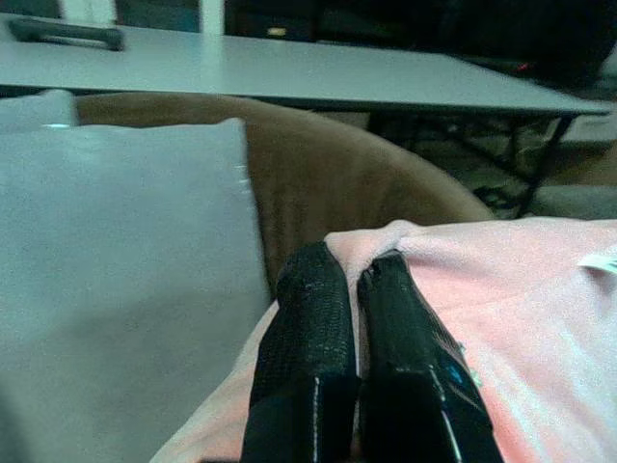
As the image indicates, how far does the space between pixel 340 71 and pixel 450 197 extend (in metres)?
0.526

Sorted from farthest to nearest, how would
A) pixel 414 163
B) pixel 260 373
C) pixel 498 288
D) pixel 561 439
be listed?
pixel 414 163 → pixel 498 288 → pixel 561 439 → pixel 260 373

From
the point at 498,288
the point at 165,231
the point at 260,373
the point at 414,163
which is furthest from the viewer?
the point at 414,163

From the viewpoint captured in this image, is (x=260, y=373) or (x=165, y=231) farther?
(x=165, y=231)

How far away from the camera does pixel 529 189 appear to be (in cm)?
115.9

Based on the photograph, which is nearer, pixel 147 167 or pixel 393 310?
pixel 393 310

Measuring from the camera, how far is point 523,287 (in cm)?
12.5

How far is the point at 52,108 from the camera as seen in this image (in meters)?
0.395

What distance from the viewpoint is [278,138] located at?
0.554 meters

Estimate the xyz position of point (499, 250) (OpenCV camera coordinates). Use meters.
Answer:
(0.063, 0.006, 0.130)

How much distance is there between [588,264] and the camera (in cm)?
13.7

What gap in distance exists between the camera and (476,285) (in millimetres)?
119

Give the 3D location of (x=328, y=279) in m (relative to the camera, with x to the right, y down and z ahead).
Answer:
(0.003, 0.009, 0.074)

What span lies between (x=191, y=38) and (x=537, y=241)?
1.146 m

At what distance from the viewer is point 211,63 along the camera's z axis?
0.858m

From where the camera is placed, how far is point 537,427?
3.80 inches

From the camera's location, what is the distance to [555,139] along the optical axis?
106.4 cm

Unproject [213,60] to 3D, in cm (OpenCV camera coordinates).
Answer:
(-21.5, -38.2, 87.3)

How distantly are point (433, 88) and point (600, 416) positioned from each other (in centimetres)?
90.5

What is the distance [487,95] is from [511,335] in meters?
0.938

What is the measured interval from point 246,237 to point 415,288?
0.301 metres

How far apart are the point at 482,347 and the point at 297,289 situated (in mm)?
64

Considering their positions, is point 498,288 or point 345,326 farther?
point 498,288
